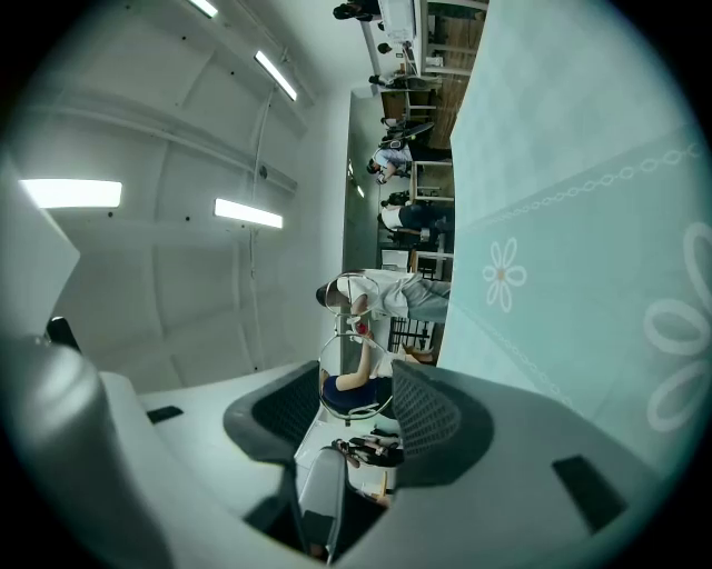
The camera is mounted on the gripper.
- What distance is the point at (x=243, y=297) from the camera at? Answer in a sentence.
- The point at (x=243, y=297) appears at a camera distance of 2.83 meters.
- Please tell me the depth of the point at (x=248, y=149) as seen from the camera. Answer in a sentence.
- The depth of the point at (x=248, y=149) is 2.18 meters.
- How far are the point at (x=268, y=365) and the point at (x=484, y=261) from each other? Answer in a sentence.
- Between the point at (x=268, y=365) and the point at (x=484, y=261), the distance is 4.37 meters.
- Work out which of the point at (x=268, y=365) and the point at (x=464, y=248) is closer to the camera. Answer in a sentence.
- The point at (x=268, y=365) and the point at (x=464, y=248) differ in depth, and the closer of them is the point at (x=464, y=248).
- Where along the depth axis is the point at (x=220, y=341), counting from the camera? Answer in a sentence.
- The point at (x=220, y=341) has a depth from the camera of 2.35 meters.
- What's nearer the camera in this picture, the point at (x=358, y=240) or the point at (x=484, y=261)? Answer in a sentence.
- The point at (x=358, y=240) and the point at (x=484, y=261) differ in depth, and the closer of them is the point at (x=484, y=261).
